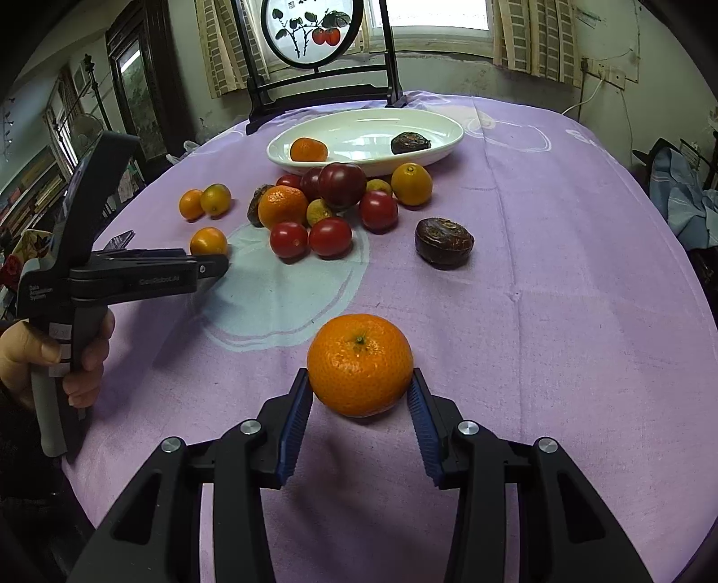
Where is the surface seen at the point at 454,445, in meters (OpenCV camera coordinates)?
(0.027, 0.041, 0.070)

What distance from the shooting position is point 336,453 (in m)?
0.12

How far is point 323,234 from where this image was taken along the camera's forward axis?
19.2cm

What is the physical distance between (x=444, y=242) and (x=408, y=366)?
3.94 inches

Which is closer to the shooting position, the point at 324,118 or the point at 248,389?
the point at 248,389

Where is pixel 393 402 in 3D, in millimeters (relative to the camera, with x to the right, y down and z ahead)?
(13, 38, 103)

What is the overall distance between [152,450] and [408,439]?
0.531ft

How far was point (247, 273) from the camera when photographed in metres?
0.21

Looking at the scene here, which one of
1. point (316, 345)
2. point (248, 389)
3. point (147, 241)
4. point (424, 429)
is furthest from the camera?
point (147, 241)

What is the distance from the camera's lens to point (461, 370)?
136mm

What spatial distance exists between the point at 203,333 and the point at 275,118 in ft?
2.13

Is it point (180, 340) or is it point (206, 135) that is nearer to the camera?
point (180, 340)

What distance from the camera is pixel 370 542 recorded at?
89 mm

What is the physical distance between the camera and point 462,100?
45.7 centimetres

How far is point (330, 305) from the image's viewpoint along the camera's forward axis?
0.18 m

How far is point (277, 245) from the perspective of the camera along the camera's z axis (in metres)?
0.20

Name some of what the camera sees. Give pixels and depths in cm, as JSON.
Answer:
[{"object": "lone date", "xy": [443, 242], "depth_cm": 17.2}, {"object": "mandarin", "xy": [360, 364], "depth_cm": 9.6}, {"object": "black screen stand", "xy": [323, 90], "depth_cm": 48.2}, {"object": "purple cloth", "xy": [561, 314], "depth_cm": 14.3}]

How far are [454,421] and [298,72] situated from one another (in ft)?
4.71
